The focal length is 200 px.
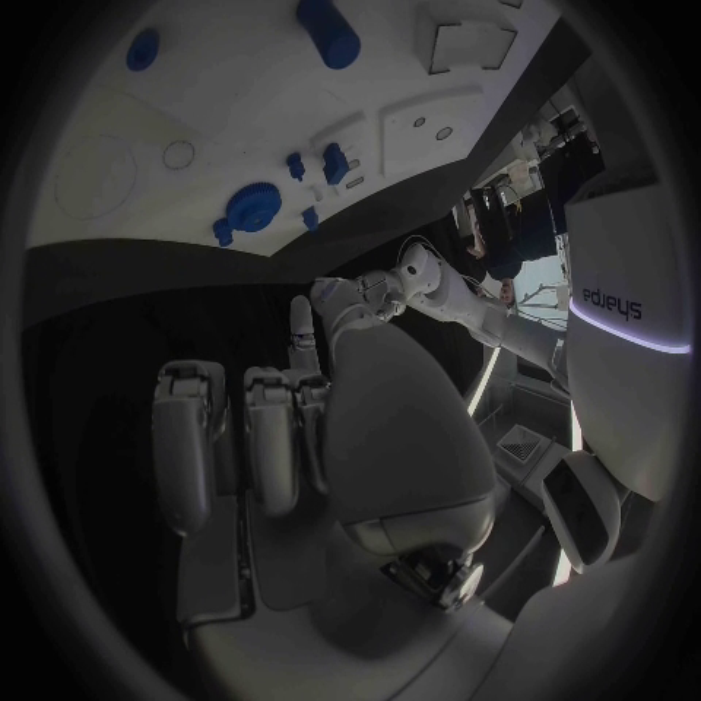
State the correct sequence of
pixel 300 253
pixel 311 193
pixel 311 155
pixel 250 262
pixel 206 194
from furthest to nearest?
pixel 300 253 > pixel 250 262 > pixel 311 193 > pixel 311 155 > pixel 206 194

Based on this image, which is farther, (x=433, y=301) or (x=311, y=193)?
(x=433, y=301)

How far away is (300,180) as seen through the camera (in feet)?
0.50

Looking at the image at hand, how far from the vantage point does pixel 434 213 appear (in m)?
0.54

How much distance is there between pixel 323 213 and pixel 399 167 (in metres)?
0.13

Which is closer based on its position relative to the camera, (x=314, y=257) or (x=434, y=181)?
(x=434, y=181)

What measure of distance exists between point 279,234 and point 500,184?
1485 millimetres

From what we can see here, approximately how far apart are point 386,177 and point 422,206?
10.32 inches

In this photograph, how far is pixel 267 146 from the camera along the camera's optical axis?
120mm

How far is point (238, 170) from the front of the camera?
0.13 meters

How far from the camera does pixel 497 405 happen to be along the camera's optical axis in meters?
2.49

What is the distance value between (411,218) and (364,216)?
8.35 inches

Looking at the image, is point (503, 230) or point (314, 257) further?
point (503, 230)

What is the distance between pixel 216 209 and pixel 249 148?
0.229ft

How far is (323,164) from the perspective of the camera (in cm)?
17.3

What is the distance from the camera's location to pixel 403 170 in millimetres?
232

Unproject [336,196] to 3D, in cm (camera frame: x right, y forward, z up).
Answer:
(-1.4, 25.1, 17.9)

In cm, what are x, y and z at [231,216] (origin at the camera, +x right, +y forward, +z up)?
(-11.7, 16.1, 10.9)

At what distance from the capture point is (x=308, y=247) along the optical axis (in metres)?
0.41

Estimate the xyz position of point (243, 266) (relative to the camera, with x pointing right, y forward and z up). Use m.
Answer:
(-0.192, 0.321, 0.125)

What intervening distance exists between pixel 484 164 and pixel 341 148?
0.35 m

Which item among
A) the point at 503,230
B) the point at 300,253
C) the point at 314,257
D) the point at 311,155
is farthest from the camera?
the point at 503,230

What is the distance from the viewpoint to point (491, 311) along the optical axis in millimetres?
450
